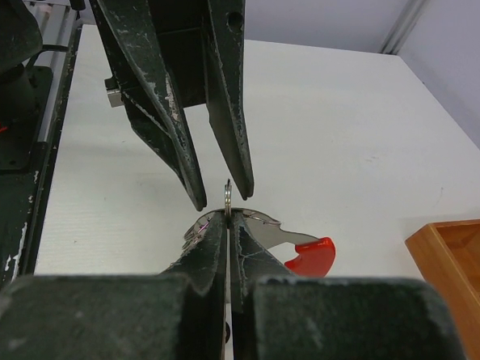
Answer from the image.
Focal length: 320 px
the wooden tray at pixel <461, 280> left-right relation to gripper:
Right
the curved red strap at pixel <315, 260> sideways correction:
4.8 cm to the right
the wooden tray at pixel <461, 280> forward offset from fingertips along the approach axis:
4.6 cm
